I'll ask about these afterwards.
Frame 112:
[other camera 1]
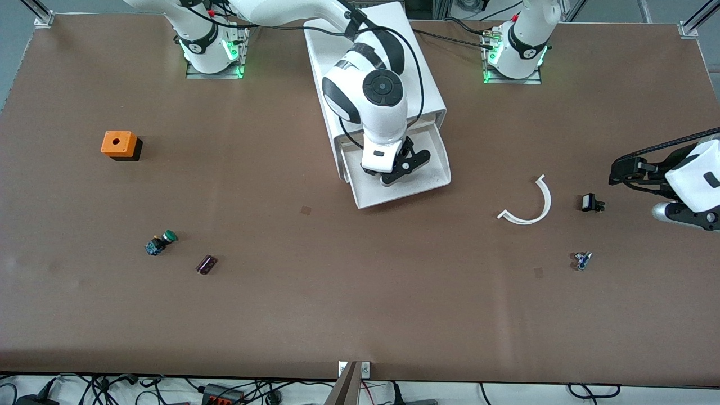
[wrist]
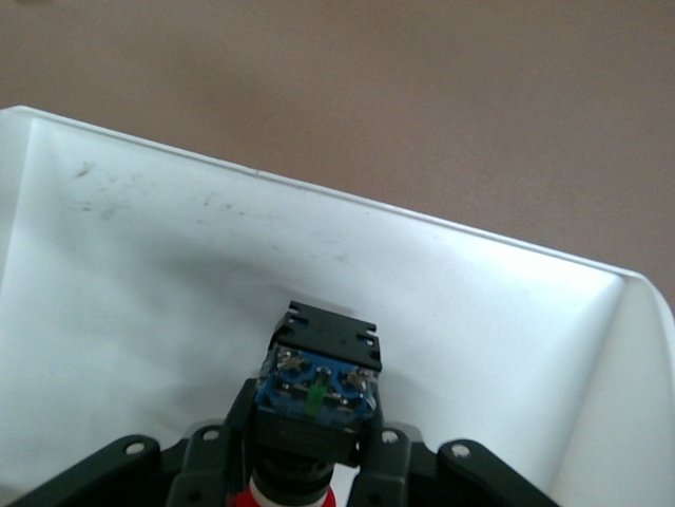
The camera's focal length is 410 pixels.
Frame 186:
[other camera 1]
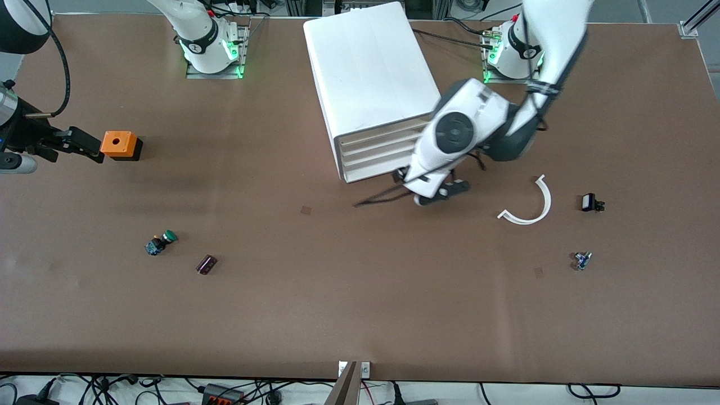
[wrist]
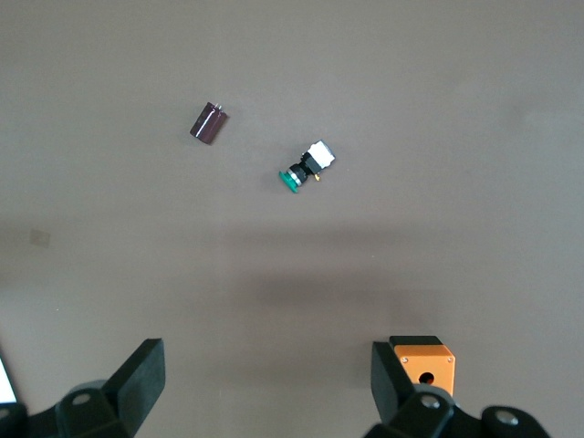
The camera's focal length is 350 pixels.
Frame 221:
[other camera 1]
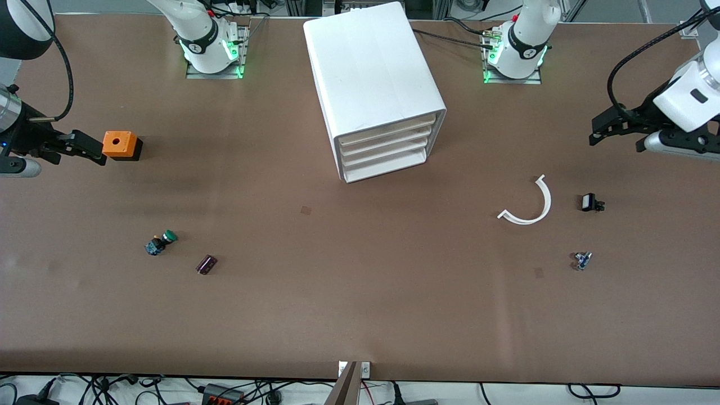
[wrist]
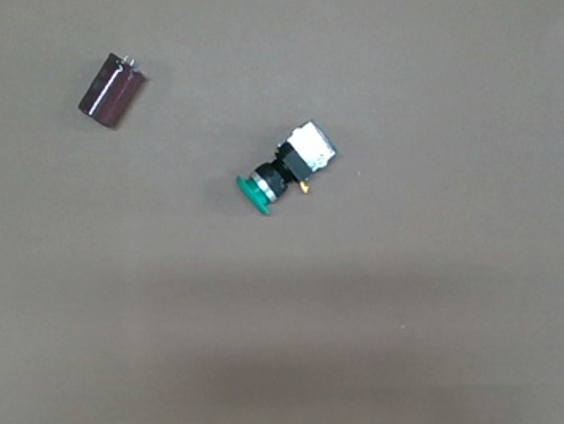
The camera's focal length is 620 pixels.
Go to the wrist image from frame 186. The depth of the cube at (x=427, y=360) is 491 mm.
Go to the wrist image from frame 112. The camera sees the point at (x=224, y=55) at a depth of 300 mm.
